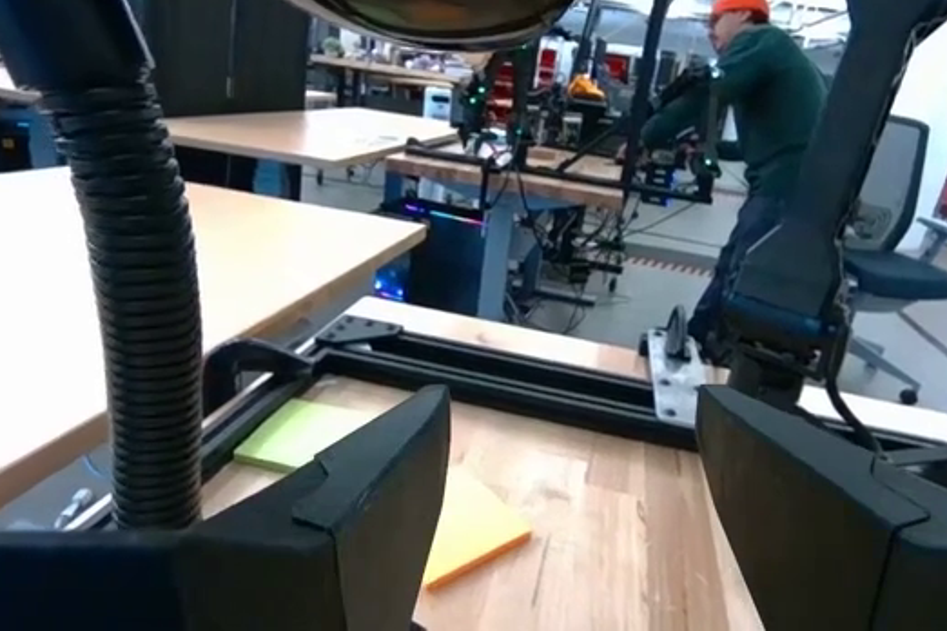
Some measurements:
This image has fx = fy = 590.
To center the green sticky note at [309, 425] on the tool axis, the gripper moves 16.8 cm to the left and 16.6 cm down.
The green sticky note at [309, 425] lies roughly 35.8 cm from the fingertips.
